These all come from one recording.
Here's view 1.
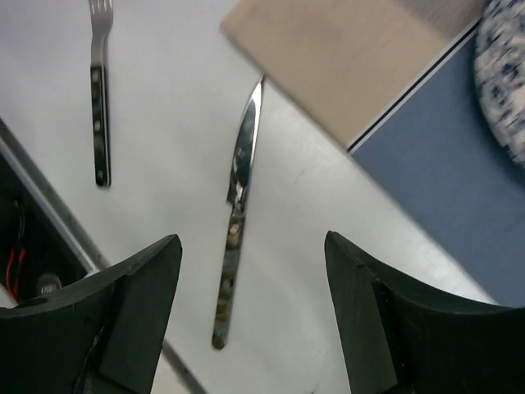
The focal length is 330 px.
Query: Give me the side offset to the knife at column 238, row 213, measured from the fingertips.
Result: 16 mm to the left
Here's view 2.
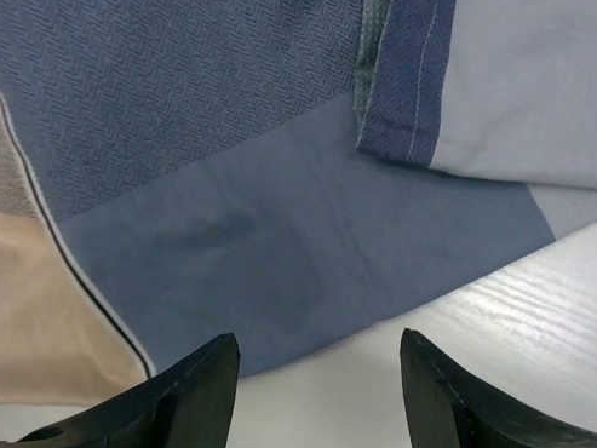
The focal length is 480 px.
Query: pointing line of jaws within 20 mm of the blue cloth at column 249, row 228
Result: no
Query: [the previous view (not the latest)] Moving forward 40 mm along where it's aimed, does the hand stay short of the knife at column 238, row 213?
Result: yes
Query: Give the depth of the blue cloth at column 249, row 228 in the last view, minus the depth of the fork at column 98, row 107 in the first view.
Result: -79 mm
